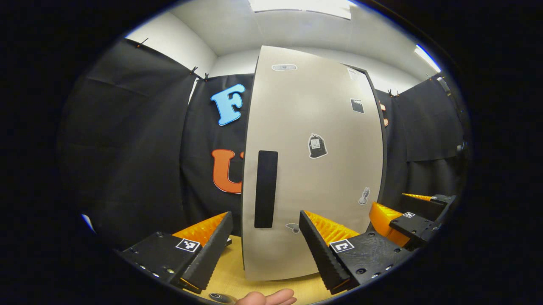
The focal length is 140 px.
<question>Give me the depth of the point at x=359, y=239.</question>
<answer>6.3 cm</answer>
<question>How far away does the point at x=216, y=98 sit from the point where this was shot?</question>
<answer>82.6 cm</answer>
<question>between the point at x=373, y=142 and the point at x=179, y=108 which is further from camera</question>
<answer>the point at x=179, y=108</answer>
